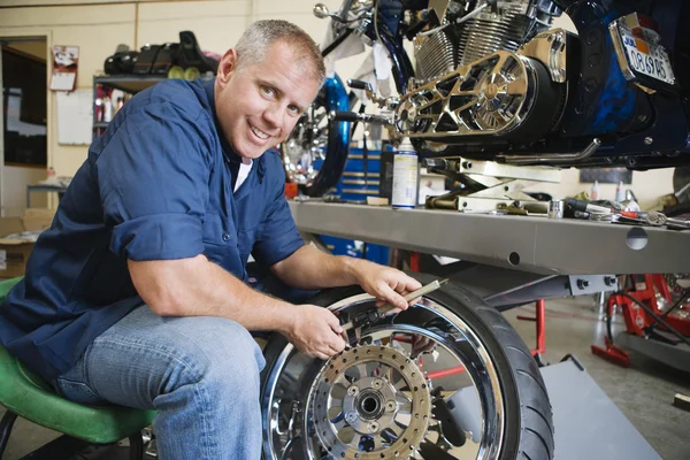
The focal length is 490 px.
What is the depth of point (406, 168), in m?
1.56
